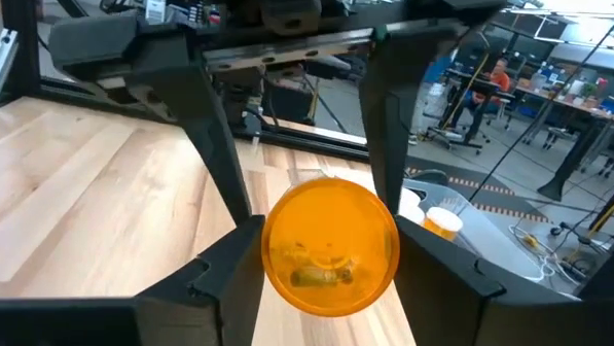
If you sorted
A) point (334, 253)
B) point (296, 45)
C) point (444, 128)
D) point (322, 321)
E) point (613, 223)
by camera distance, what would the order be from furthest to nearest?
point (444, 128) > point (613, 223) > point (322, 321) > point (296, 45) > point (334, 253)

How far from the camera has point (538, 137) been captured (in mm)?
4992

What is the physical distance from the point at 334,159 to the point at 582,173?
4856 mm

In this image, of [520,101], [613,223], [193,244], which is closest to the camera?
[193,244]

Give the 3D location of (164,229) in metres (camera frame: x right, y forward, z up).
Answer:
(-0.164, 0.377, -0.064)

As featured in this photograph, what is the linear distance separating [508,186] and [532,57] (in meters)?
2.33

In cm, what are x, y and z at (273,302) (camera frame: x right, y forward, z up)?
(-3.4, 33.1, -12.9)

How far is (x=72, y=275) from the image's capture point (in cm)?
29.0

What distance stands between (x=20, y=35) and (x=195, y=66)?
602mm

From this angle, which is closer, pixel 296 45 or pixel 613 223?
pixel 296 45

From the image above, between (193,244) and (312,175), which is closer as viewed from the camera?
(193,244)

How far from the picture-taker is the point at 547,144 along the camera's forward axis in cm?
493.4

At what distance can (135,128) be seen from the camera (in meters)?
0.58

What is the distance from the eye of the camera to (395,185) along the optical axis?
0.15 metres

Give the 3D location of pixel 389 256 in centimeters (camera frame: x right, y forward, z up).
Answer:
(2.4, 9.8, -2.5)

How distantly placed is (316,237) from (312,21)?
0.307 feet

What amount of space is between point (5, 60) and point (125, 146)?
0.773ft

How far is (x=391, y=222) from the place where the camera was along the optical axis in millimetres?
100

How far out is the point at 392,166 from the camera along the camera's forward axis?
15.5 cm

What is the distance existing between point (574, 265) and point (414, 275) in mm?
3199

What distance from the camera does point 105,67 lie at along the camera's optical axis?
126mm

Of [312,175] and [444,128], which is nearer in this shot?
[312,175]

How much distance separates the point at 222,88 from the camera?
0.64 meters
